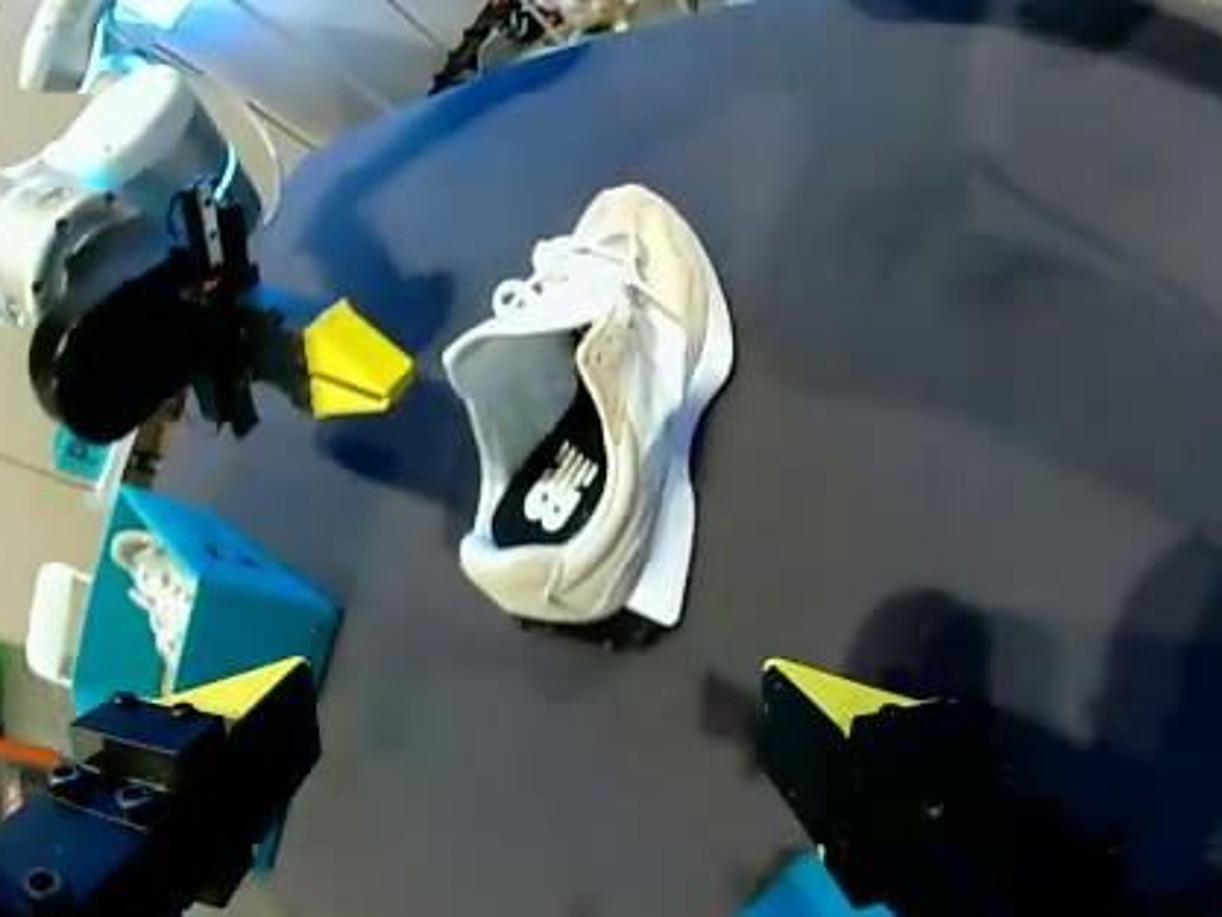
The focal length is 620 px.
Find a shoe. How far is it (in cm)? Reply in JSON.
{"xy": [599, 361], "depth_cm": 27.8}
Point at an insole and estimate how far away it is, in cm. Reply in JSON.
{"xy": [555, 493], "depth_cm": 31.7}
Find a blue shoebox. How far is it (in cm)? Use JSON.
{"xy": [256, 613], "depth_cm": 44.3}
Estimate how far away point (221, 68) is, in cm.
171.1
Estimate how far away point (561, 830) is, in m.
0.32
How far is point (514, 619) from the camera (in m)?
0.40
